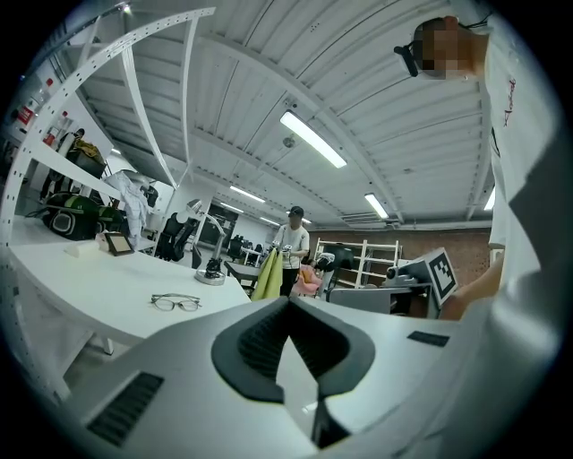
- depth diff the spot at pixel 314,290 - the spot at pixel 166,237: 0.84 m
- the spot at pixel 381,185 depth (from camera): 2.32 m
- which nearer the spot at pixel 328,233 or the spot at pixel 218,163: the spot at pixel 218,163
- Distance (the spot at pixel 166,237, the spot at pixel 242,192): 2.54 m
- the spot at pixel 328,233 / the spot at pixel 381,185 distance: 3.25 m
- depth at the spot at pixel 242,192: 4.10 m
- lens-to-spot at pixel 207,224 distance: 5.25 m
